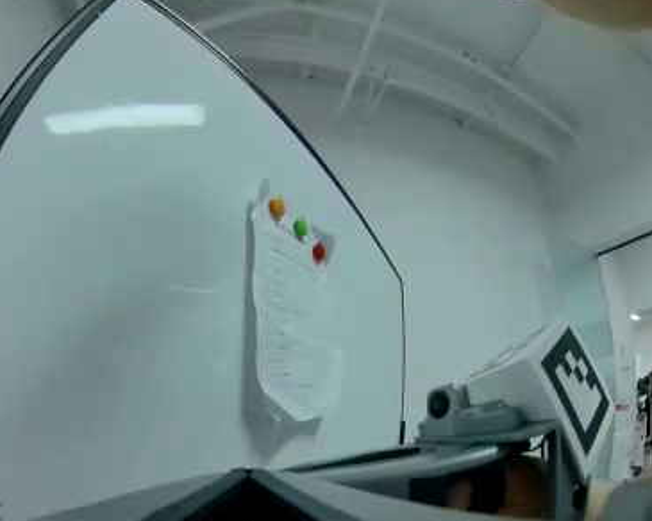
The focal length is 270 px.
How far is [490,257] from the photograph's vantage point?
73.74 inches

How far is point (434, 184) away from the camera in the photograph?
1973 millimetres

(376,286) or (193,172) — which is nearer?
(193,172)

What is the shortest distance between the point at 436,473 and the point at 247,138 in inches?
15.55

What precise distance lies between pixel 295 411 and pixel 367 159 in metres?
1.82

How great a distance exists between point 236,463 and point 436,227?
182.1 centimetres

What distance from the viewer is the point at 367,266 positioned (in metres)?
0.73

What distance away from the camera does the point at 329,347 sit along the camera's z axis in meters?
0.41

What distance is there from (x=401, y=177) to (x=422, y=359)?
115.7 centimetres

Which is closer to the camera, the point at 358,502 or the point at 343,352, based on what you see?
the point at 358,502

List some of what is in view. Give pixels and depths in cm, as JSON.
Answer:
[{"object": "whiteboard", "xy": [136, 327], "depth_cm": 15.9}]

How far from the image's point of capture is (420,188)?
1903mm

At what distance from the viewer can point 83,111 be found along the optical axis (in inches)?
6.17

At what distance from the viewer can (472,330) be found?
157.6 centimetres

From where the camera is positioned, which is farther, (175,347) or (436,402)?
(175,347)

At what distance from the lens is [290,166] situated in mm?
451

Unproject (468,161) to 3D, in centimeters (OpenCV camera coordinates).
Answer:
(117.5, -83.3, 226.2)

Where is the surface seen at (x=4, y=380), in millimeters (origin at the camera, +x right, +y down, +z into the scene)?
(-172, 54, 69)
